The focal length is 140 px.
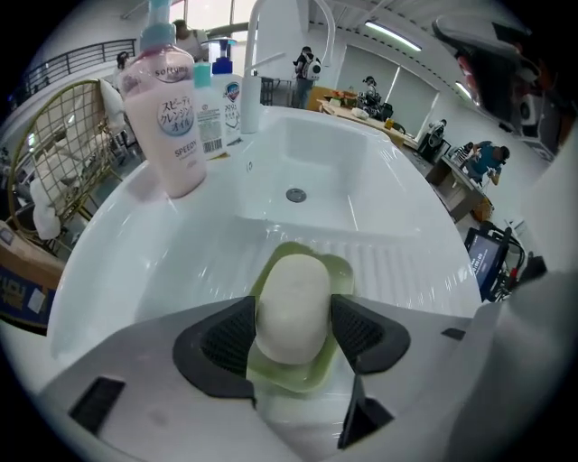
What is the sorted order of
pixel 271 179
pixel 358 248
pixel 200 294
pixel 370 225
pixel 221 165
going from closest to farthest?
pixel 200 294, pixel 358 248, pixel 221 165, pixel 370 225, pixel 271 179

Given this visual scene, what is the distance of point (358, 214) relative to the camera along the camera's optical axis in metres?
0.320

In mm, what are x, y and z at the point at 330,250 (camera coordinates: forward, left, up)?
(148, -43, -23)

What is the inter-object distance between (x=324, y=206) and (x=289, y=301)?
0.306 m

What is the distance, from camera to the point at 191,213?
4.99 inches

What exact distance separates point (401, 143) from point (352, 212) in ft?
3.630

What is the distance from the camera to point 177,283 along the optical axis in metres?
0.103

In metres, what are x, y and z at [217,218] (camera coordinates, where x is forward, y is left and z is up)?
(0.156, 0.092, 0.014)

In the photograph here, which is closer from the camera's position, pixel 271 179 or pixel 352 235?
pixel 352 235

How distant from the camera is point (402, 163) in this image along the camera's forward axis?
0.245m

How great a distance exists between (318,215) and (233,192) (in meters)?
0.212

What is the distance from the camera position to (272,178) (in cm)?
36.2

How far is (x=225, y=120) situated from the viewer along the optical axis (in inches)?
6.26

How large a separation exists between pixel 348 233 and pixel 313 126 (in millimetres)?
391

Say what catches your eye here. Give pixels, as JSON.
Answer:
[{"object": "pink lotion bottle", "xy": [172, 116]}, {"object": "pale green dish", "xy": [336, 269]}]

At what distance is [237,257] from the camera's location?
0.144m

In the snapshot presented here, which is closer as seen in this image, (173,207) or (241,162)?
(173,207)

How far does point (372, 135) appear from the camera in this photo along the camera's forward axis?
1.142ft
